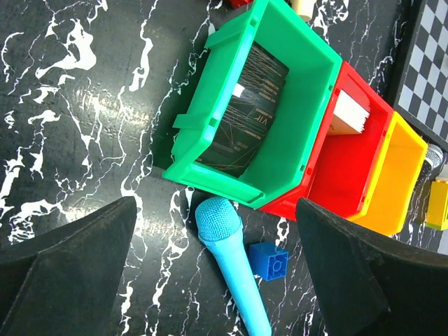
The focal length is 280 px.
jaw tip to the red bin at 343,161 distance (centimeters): 28.0
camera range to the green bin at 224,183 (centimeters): 27.3
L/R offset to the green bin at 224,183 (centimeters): right by 0.7
